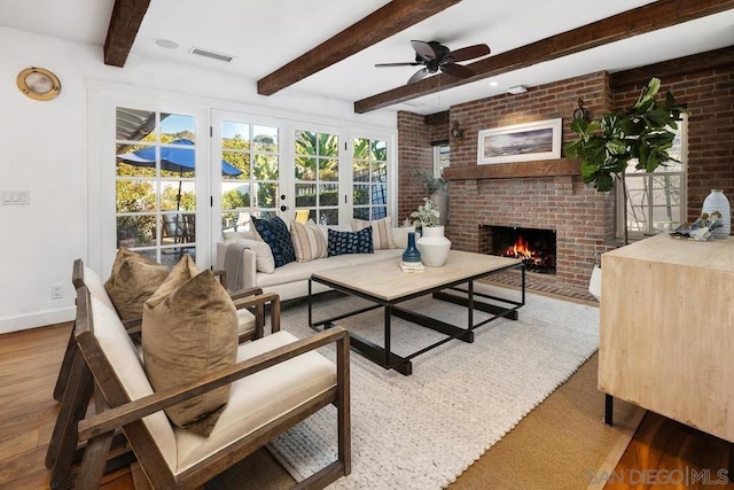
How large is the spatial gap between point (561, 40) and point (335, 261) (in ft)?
9.23

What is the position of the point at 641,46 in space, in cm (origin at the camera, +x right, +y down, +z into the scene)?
(250, -180, 346)

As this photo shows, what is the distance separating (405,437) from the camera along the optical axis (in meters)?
1.75

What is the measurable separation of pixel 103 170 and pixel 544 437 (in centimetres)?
395

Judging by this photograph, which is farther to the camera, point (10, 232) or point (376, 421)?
point (10, 232)

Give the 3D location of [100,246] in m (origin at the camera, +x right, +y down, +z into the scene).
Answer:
(-2.44, 0.01, 3.47)

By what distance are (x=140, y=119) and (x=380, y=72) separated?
7.98 ft

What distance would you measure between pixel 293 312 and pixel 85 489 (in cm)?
262

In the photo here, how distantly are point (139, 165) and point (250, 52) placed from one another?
1.51 m

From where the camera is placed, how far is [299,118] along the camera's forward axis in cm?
473

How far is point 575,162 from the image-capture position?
4234 millimetres

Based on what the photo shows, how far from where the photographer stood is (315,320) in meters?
3.37

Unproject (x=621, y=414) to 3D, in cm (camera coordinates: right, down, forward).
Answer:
(130, 87, 195)

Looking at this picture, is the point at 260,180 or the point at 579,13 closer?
the point at 579,13

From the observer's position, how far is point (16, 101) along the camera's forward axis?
9.96 feet

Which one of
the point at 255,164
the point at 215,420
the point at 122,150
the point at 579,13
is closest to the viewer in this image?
the point at 215,420

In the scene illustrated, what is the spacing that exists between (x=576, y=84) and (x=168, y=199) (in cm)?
462

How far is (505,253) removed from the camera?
5531 millimetres

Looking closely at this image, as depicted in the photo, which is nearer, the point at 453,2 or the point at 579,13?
the point at 453,2

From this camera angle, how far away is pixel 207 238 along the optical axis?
4086mm

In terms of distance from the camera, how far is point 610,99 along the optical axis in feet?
14.0

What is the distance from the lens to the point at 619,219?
14.7 feet

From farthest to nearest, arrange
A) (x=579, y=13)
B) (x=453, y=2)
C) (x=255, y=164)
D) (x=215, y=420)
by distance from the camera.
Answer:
(x=255, y=164) → (x=579, y=13) → (x=453, y=2) → (x=215, y=420)
